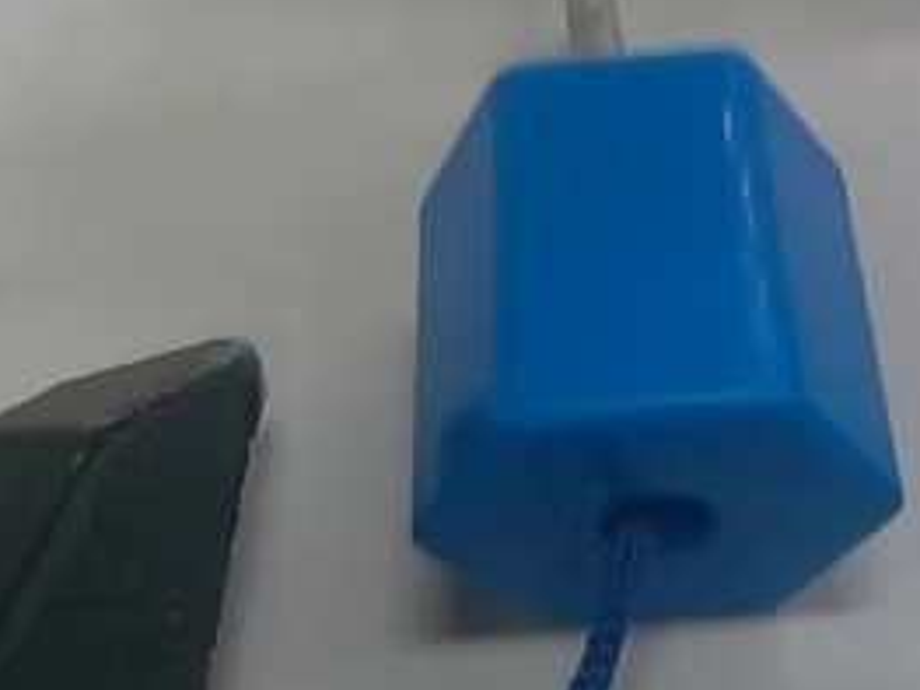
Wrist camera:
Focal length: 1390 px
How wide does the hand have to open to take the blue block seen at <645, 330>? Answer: 3.0 cm or so.
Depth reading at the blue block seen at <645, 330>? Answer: Close to 8.2 cm.
